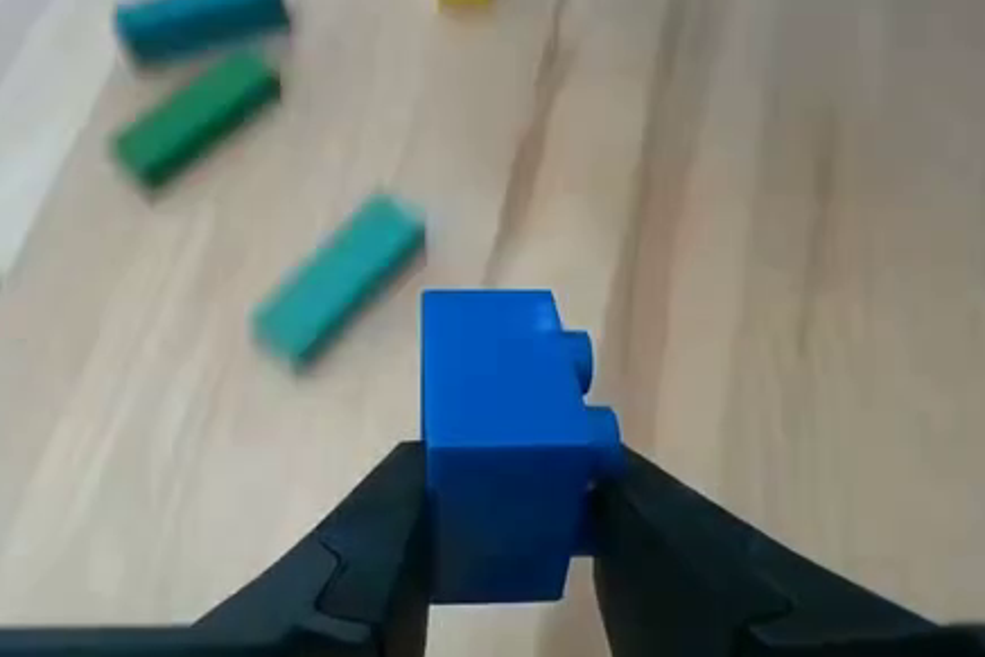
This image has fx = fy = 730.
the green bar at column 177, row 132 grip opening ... 2.5 cm
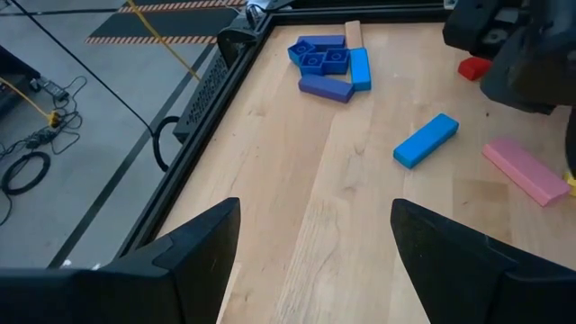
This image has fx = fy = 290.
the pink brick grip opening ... 2.9 cm
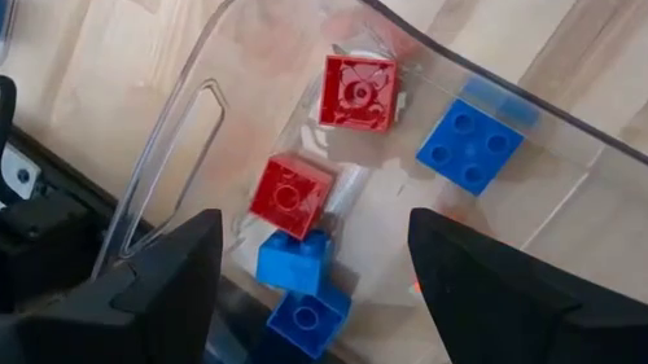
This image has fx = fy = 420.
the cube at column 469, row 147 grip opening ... 3.1 cm
